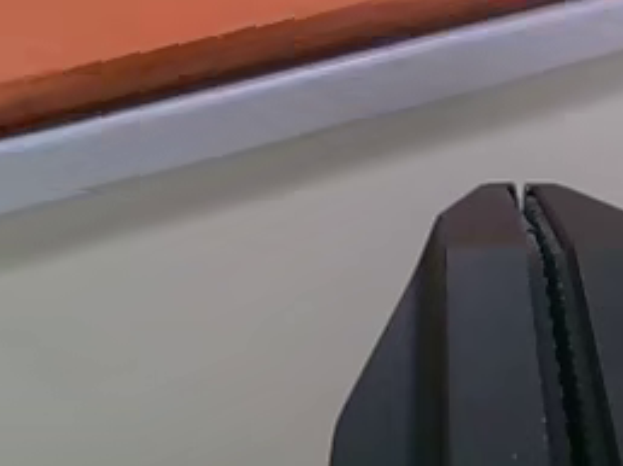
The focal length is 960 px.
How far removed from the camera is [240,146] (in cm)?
16.5

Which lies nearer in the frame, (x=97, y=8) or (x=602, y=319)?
(x=602, y=319)

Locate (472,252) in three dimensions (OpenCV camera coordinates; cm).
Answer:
(1.3, 0.2, 7.8)

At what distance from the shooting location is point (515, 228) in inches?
3.24

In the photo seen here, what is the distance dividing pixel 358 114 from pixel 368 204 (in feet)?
0.056

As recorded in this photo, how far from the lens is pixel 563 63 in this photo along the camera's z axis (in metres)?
0.178

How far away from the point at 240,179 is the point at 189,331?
1.07 inches

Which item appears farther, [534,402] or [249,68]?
[249,68]

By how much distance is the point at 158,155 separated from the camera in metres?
0.159

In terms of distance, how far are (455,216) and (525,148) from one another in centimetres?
8.9

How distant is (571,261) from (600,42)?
4.37 inches

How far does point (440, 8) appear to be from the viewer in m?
0.162

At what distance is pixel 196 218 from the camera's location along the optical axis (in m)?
0.161

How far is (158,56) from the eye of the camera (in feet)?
0.497

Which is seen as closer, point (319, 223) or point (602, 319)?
point (602, 319)

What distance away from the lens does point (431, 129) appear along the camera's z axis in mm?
170

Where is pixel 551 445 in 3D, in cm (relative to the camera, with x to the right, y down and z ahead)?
(1.6, 1.4, 6.4)

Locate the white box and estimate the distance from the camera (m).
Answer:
(307,117), 0.164 m
